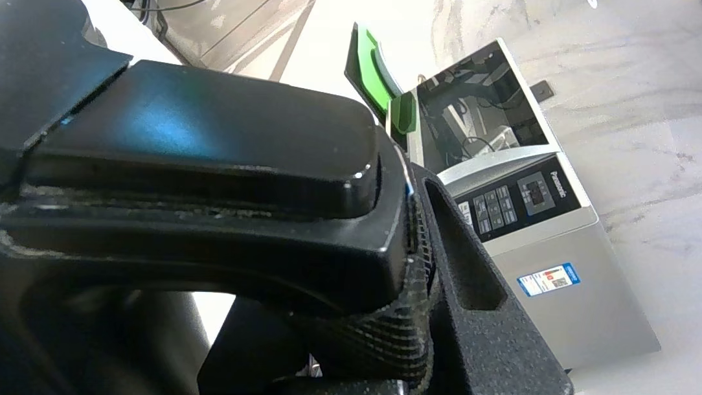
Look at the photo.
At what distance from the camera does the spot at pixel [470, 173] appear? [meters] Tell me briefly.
Measured from the camera, the spot at pixel [470, 173] is 0.584 meters away.
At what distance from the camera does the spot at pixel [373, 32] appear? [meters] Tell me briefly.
Measured from the camera, the spot at pixel [373, 32] is 1.218 meters away.
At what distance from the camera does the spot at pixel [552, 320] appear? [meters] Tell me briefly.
Measured from the camera, the spot at pixel [552, 320] is 0.603 meters away.
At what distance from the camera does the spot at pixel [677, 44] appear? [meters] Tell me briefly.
Measured from the camera, the spot at pixel [677, 44] is 1.073 meters away.
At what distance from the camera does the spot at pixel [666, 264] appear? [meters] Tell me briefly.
Measured from the camera, the spot at pixel [666, 264] is 0.747 meters away.
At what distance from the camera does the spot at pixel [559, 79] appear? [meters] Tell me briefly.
Measured from the camera, the spot at pixel [559, 79] is 1.252 meters away.
